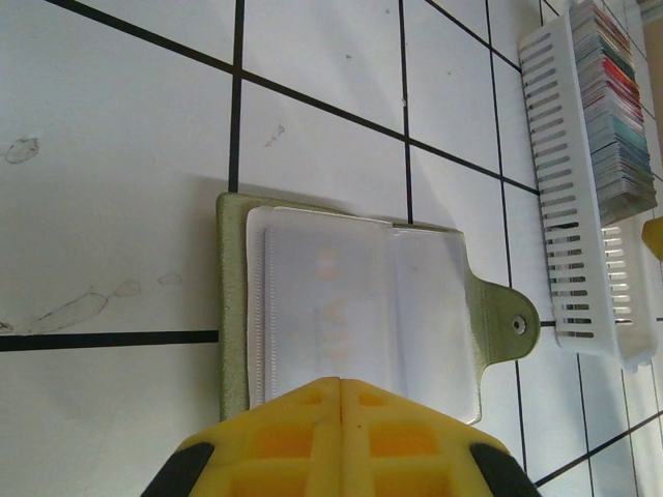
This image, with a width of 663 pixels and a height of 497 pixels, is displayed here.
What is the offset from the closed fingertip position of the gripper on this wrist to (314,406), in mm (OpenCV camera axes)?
(-4, -5, -17)

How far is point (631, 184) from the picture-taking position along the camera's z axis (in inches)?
10.93

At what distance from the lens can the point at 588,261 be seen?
0.903 ft

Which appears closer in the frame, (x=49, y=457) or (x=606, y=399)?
(x=49, y=457)

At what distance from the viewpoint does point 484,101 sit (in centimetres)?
28.1

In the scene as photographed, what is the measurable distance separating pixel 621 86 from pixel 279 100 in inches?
10.81

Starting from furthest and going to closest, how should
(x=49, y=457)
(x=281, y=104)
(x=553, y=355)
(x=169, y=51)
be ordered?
(x=553, y=355) → (x=281, y=104) → (x=169, y=51) → (x=49, y=457)

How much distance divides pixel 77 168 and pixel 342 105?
117 mm

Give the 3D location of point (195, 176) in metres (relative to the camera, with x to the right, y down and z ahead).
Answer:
(-0.046, -0.026, 0.141)

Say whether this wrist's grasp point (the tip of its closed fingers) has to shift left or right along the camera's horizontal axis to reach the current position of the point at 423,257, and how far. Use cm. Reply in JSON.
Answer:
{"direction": "right", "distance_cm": 4.3}

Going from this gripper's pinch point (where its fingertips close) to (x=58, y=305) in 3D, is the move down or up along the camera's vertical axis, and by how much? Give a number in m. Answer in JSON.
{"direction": "up", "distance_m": 0.019}

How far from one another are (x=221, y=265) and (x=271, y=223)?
0.076 ft

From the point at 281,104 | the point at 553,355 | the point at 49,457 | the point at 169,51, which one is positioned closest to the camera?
the point at 49,457

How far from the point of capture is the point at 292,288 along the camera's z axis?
14.6 cm

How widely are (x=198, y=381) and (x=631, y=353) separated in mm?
317

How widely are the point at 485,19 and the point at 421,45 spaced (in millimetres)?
97

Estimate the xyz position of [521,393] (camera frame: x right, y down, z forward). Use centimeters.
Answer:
(12.3, 9.2, 26.1)

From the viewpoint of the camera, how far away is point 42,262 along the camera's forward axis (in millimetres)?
110

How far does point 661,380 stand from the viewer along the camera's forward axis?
0.460 meters

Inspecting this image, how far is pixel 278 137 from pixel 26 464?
0.430 ft

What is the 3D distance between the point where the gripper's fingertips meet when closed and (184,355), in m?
0.061

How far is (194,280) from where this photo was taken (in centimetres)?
13.6

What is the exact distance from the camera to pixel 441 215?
0.232 metres

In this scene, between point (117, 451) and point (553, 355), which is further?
point (553, 355)

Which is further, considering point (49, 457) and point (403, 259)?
point (403, 259)

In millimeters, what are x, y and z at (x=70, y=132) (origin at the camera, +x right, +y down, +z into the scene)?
(-76, -35, 119)

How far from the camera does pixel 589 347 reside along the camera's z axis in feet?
0.911
